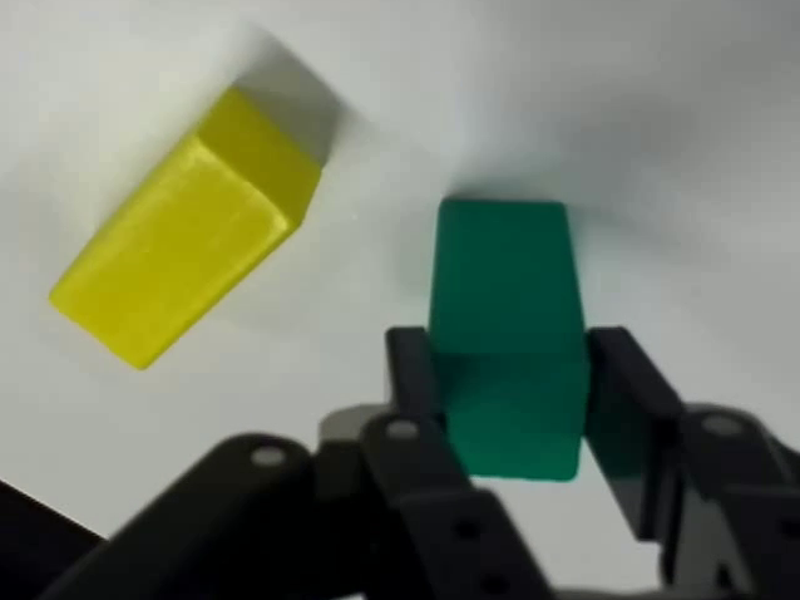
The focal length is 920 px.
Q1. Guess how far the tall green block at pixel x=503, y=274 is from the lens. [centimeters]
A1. About 19 cm from the camera.

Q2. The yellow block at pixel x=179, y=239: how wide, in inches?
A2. I'd put it at 1 in.

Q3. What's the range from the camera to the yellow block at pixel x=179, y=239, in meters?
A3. 0.20 m from the camera.

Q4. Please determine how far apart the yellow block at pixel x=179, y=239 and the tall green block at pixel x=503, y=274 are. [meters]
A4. I get 0.07 m.

